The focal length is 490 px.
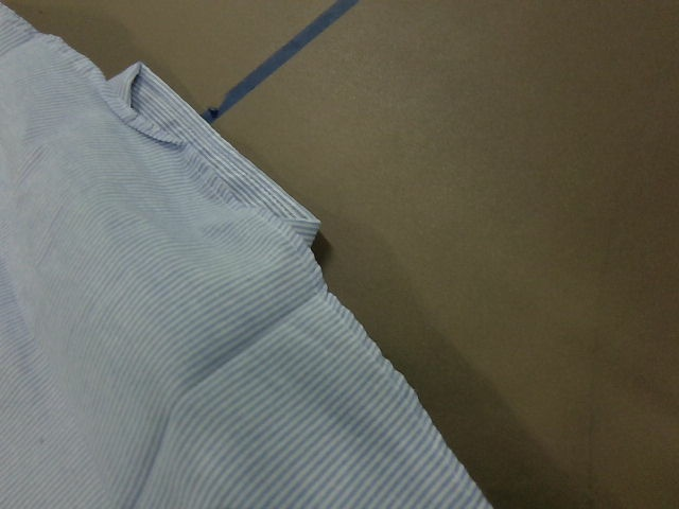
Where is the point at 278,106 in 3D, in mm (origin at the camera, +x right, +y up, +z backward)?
(-31, 74, -247)

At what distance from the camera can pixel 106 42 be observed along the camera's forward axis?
0.308 meters

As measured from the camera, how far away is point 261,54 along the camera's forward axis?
263mm

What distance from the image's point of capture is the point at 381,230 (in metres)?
0.209

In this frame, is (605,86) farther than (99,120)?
No

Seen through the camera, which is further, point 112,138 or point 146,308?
point 112,138

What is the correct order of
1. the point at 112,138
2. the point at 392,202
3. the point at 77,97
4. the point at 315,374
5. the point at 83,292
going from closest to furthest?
the point at 315,374, the point at 83,292, the point at 392,202, the point at 112,138, the point at 77,97

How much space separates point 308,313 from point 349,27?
0.157m

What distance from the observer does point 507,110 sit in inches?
8.26

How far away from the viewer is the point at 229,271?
0.181 meters

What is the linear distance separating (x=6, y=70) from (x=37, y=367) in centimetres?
18.3

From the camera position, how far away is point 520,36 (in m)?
0.221

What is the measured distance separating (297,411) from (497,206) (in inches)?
4.37

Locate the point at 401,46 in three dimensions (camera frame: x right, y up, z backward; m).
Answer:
(0.029, 0.100, -0.238)

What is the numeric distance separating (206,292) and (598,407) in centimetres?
14.0

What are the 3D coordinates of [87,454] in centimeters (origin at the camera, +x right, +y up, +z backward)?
(-10.4, -8.3, -20.1)

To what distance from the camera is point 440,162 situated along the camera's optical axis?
0.211 meters

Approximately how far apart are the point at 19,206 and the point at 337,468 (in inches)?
7.55

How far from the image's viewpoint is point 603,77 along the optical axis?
0.202m

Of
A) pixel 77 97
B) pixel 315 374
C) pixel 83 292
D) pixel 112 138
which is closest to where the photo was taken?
pixel 315 374

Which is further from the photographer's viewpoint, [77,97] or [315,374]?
[77,97]

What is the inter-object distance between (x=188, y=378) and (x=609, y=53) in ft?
0.688

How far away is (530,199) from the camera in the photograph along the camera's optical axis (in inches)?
7.63
